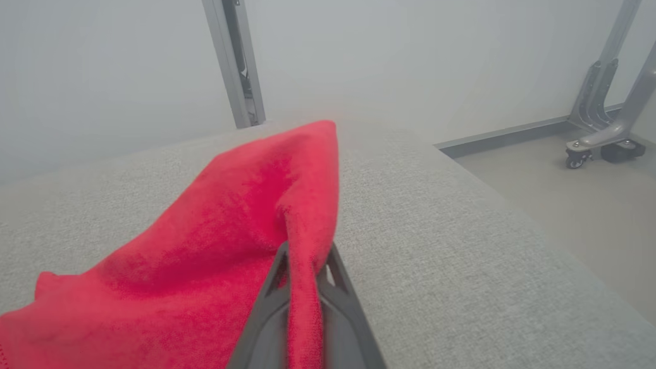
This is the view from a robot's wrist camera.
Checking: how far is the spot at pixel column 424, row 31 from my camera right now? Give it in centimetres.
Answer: 71.0 cm.
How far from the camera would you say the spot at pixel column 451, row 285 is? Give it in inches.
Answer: 7.3 in.
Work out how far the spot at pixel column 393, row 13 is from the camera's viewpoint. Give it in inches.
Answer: 26.2 in.
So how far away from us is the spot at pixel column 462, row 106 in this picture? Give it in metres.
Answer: 0.868 m.
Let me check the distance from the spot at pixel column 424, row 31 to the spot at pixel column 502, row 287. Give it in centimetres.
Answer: 66.9 cm.
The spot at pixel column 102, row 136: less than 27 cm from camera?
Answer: No.
